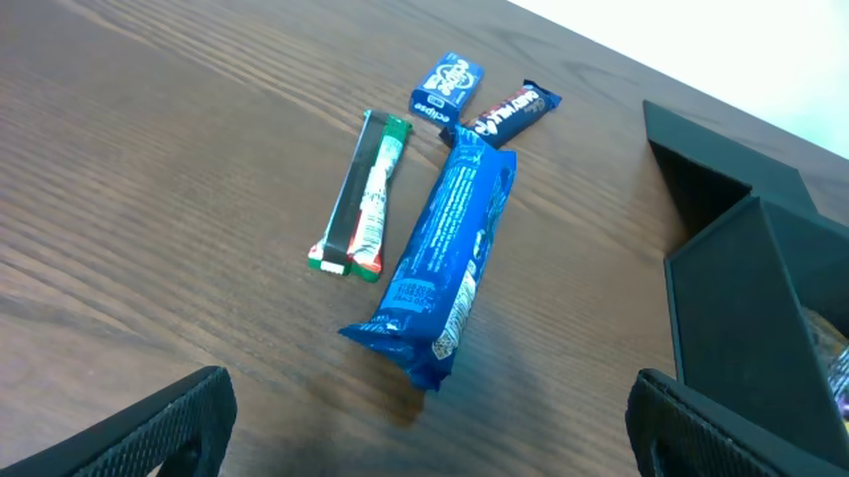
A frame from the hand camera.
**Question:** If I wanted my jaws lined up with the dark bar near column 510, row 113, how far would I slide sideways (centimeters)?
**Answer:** right by 6.7 centimetres

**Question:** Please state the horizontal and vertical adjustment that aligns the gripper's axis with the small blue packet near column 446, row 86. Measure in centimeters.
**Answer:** right by 1.4 centimetres; up by 3.1 centimetres

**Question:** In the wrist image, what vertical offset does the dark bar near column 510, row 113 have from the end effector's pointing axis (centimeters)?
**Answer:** up by 1.1 centimetres

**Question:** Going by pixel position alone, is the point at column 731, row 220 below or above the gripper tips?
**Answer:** above

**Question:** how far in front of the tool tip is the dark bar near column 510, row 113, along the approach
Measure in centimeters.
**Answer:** about 28.8 centimetres

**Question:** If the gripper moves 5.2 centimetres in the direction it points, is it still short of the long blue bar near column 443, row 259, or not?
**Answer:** yep

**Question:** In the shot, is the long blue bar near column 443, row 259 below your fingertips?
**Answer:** nope

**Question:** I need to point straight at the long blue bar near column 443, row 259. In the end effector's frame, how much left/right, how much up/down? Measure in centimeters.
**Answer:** right by 0.8 centimetres; down by 2.8 centimetres

